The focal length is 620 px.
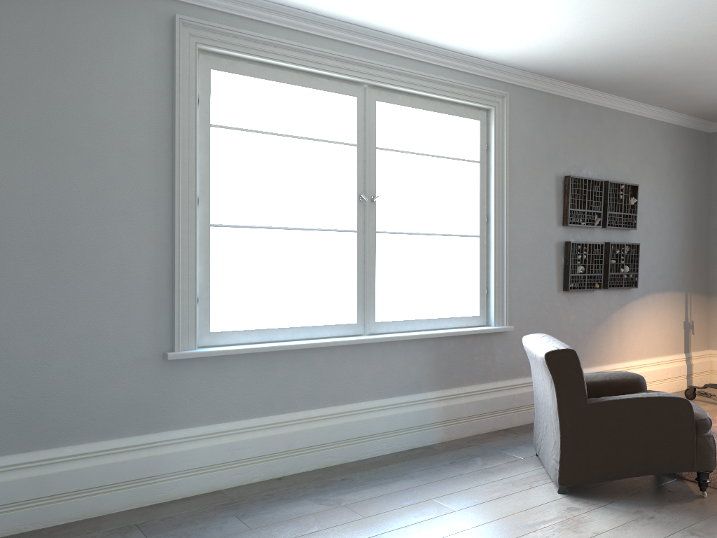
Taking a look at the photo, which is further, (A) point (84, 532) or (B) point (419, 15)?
(B) point (419, 15)

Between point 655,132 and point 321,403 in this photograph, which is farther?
point 655,132

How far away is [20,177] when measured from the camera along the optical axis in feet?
9.50

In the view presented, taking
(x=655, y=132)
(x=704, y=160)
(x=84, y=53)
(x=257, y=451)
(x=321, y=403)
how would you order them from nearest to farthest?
1. (x=84, y=53)
2. (x=257, y=451)
3. (x=321, y=403)
4. (x=655, y=132)
5. (x=704, y=160)

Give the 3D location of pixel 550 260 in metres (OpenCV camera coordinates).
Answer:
(1.58, -0.03, 5.09)

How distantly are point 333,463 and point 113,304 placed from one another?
1649 mm

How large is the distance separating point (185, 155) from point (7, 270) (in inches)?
40.7

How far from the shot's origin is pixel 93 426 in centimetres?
308

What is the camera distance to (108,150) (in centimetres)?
312

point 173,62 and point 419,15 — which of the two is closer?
point 173,62

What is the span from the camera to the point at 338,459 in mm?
3852

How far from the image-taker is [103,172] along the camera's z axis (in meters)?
3.11

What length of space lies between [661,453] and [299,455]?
200 cm

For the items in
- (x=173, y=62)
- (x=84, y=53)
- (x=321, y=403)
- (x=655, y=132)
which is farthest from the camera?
(x=655, y=132)

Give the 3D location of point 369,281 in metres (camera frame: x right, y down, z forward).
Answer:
(0.07, 0.11, 4.09)

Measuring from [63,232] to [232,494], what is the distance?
5.31ft

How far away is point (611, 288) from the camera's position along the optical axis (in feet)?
18.0

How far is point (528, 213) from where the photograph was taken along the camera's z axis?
16.2 feet

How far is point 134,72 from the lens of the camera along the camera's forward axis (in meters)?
3.19

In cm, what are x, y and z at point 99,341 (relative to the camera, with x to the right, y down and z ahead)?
(-129, 38, 309)

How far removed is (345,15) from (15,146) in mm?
1983

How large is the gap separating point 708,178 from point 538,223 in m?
2.82

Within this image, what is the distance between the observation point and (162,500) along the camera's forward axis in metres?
3.23
